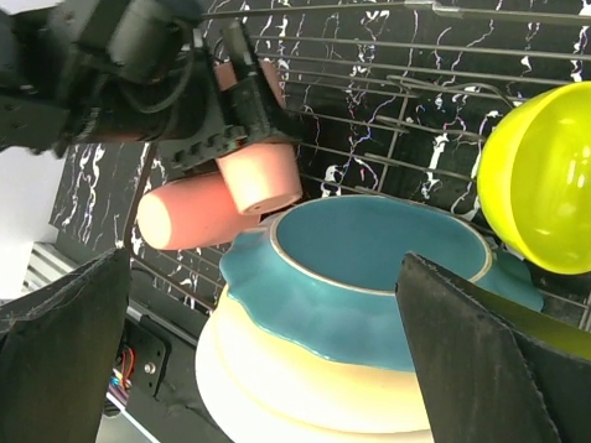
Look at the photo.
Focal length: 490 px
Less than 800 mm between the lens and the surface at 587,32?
yes
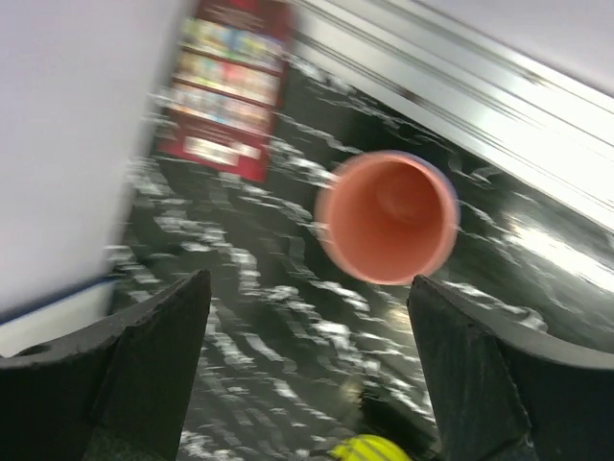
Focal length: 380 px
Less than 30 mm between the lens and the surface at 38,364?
no
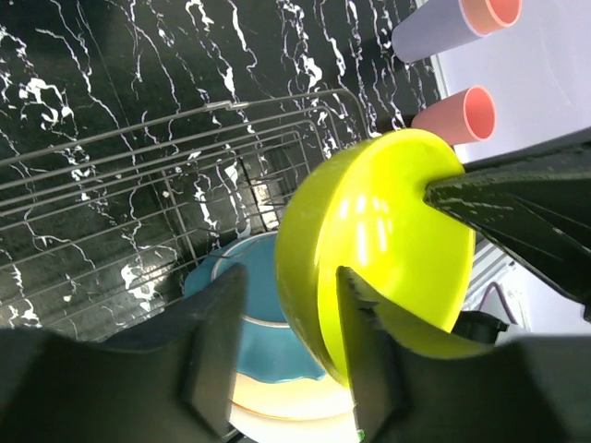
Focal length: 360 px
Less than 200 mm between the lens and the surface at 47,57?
no
